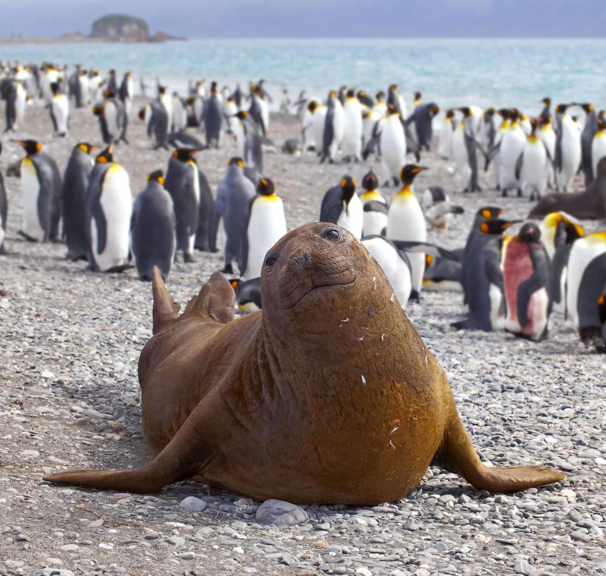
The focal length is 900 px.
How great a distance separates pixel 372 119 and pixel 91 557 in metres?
22.1

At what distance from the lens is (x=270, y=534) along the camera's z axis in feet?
10.8

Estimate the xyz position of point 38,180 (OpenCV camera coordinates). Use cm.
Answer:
(-335, -135, 1142)

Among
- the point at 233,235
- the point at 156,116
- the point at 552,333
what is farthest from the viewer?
the point at 156,116

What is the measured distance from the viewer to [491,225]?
869 centimetres

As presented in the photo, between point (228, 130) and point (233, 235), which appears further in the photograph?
point (228, 130)

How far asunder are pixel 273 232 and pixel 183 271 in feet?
5.05

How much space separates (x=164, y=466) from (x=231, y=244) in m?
7.14

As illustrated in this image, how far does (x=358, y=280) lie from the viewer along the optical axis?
3.22 metres

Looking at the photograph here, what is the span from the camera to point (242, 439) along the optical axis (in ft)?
11.4

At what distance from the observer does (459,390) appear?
19.0 feet

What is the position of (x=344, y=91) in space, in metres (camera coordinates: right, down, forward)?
(1.53, -7.16, 32.88)

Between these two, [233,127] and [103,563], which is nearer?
[103,563]

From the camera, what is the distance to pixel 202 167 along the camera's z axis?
1869 centimetres

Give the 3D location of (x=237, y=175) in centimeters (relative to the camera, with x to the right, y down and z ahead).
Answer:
(-82, -141, 1127)

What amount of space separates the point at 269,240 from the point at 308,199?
6.72 metres

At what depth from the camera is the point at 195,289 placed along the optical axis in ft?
30.2

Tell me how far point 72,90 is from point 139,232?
91.9ft

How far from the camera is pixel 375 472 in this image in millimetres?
3381

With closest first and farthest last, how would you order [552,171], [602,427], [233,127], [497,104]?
[602,427], [552,171], [233,127], [497,104]

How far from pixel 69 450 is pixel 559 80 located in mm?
67416

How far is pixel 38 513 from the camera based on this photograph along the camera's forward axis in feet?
10.9
